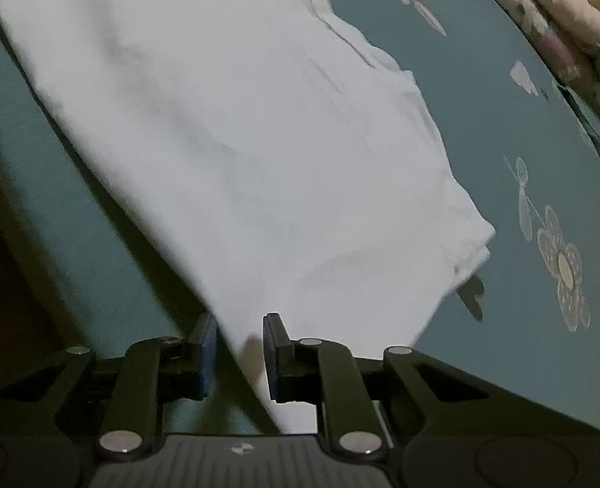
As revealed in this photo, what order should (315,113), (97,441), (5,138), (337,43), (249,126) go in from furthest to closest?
(337,43) → (315,113) → (249,126) → (5,138) → (97,441)

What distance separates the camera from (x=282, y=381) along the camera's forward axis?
100 millimetres

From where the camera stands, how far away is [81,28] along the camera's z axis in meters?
0.195

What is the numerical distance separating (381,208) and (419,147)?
0.085m

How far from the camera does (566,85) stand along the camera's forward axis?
2.730ft

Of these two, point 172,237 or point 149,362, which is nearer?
point 149,362

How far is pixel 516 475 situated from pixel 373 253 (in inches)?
7.70

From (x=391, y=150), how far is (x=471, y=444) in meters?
0.256

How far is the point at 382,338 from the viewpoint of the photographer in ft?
0.715

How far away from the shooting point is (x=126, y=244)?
177mm

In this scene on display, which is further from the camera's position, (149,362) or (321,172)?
(321,172)

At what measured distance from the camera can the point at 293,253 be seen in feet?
0.694

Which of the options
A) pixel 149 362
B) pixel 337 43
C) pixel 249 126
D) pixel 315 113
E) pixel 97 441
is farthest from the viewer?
pixel 337 43

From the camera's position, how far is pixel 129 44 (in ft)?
0.677

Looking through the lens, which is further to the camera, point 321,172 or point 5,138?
point 321,172

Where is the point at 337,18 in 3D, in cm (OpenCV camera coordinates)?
(4.0, -20.6, 33.4)

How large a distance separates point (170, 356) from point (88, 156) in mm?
122

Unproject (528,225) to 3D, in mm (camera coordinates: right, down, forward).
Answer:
(259, -19, 407)

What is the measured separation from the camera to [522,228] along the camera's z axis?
39.4cm

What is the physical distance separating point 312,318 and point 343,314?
0.081ft

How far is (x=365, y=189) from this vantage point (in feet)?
0.848

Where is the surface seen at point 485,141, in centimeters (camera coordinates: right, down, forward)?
(21.1, -11.1, 41.3)

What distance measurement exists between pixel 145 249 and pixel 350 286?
111 mm
